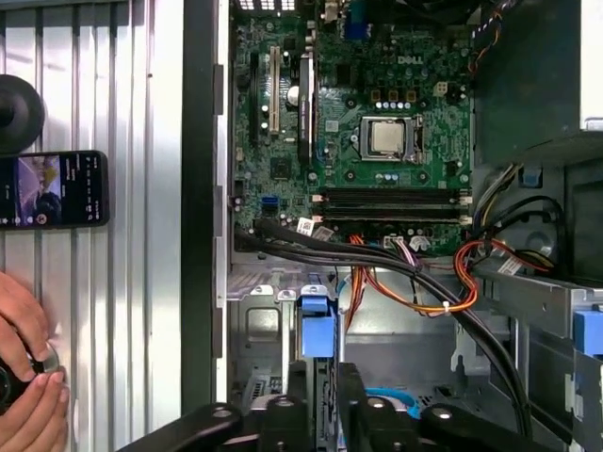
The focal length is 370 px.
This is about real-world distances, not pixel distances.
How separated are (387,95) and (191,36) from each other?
8.75 inches

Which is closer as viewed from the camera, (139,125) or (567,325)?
(567,325)

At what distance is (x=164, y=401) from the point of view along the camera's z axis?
15.78 inches

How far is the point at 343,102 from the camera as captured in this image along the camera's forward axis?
38.3cm

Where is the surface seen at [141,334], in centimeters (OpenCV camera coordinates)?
(-17.3, 11.3, 40.1)

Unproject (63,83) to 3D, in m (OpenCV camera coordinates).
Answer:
(-0.257, -0.159, 0.397)

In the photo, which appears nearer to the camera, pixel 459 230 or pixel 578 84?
pixel 578 84

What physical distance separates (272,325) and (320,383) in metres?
0.156

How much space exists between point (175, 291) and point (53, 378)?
0.153 metres

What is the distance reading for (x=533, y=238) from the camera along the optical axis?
396mm

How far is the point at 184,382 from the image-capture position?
0.226 m

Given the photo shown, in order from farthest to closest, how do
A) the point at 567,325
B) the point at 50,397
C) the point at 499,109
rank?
the point at 50,397 > the point at 499,109 > the point at 567,325

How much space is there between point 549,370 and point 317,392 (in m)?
0.225

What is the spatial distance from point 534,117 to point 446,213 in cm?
11.7

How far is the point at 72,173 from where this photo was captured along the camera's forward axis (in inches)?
15.15

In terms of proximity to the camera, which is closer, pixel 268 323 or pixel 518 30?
pixel 518 30

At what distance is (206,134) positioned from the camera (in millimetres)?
226

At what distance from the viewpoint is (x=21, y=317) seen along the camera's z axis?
36.7cm

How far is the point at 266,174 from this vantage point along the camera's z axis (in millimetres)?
382

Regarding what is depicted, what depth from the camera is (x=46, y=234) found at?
39.9cm

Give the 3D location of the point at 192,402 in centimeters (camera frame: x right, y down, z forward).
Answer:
(-6.7, 10.5, 22.6)

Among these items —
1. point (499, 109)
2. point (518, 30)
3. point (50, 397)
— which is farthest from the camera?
point (50, 397)

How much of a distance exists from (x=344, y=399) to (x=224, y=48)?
212mm
